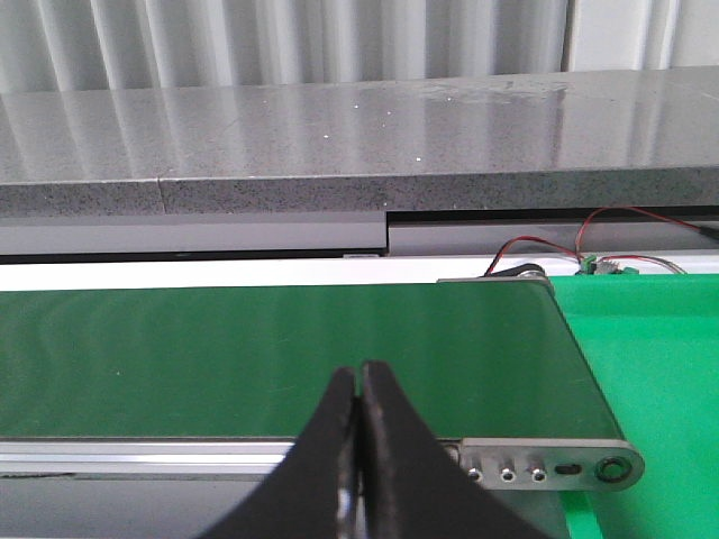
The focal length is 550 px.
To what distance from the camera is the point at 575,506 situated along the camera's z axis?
264mm

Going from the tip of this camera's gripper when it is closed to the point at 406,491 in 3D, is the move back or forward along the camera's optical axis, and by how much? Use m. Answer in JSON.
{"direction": "back", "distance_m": 0.047}

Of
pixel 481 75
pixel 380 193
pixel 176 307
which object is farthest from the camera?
pixel 481 75

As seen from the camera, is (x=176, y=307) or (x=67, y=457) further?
(x=176, y=307)

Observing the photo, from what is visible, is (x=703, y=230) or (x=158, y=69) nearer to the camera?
(x=703, y=230)

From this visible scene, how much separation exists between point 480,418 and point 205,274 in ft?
1.208

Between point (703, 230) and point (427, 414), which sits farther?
point (703, 230)

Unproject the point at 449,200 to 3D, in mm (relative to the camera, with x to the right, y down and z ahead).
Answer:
(91, -54, 536)

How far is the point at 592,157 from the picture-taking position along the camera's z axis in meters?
0.546

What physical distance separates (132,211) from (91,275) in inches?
3.16

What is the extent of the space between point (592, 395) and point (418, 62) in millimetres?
798

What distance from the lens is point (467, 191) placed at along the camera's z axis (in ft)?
1.743

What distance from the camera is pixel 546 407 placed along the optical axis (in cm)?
27.4

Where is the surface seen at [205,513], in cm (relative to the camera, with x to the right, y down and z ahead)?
(-7.8, 13.2, 28.7)

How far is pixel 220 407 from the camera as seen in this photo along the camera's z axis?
0.287 metres

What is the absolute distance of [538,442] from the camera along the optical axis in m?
0.252

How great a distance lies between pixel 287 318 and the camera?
35.8 cm

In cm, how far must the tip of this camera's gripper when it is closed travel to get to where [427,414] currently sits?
16.7

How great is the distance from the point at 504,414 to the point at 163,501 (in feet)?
0.580

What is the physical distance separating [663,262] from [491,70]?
611 mm

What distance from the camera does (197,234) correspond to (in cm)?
59.1

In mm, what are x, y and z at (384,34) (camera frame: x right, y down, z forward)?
(50, -388, 971)

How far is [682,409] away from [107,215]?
0.527 m

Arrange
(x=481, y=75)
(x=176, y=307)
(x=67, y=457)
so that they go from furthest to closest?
(x=481, y=75), (x=176, y=307), (x=67, y=457)

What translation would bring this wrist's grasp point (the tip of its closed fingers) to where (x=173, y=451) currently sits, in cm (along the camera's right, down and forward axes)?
(-9.0, 6.1, 15.0)

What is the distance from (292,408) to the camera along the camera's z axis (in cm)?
28.4

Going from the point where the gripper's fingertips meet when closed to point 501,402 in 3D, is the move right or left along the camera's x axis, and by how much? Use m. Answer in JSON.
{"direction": "right", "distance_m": 0.070}
